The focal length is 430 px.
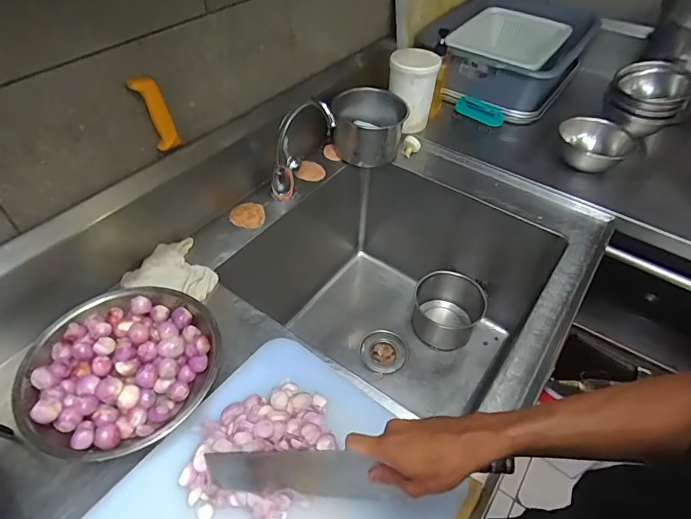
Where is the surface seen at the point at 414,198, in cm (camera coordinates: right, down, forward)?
(16.8, -14.7, 104.8)

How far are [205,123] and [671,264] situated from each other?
98.2cm

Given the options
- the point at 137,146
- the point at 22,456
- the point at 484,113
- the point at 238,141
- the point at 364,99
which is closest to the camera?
the point at 22,456

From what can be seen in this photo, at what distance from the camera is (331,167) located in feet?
3.396

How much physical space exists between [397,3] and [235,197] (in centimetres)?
72.5

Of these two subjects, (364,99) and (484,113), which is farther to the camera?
(484,113)

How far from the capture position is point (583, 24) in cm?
121.2

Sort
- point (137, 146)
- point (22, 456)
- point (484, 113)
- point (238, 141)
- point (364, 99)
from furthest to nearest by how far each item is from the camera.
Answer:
point (484, 113), point (364, 99), point (238, 141), point (137, 146), point (22, 456)

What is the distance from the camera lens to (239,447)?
52.7cm

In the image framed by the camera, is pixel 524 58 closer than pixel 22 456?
No

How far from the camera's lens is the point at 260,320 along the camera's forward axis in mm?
726

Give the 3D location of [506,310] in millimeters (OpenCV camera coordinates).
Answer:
(413, 132, 1107)

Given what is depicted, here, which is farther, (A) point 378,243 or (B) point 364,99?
(A) point 378,243

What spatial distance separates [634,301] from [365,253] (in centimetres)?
92.8

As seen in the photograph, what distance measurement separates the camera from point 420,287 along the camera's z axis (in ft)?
3.866

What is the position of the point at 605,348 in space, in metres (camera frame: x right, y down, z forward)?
(0.781, 0.266, 1.299)

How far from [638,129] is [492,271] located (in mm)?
487

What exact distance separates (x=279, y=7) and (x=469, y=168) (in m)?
0.529

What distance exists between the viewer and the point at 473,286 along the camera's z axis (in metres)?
1.119

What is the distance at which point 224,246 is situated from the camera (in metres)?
0.824

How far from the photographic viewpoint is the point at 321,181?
1002 millimetres

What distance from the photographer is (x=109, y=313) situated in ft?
2.129

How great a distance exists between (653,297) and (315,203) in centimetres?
115.4
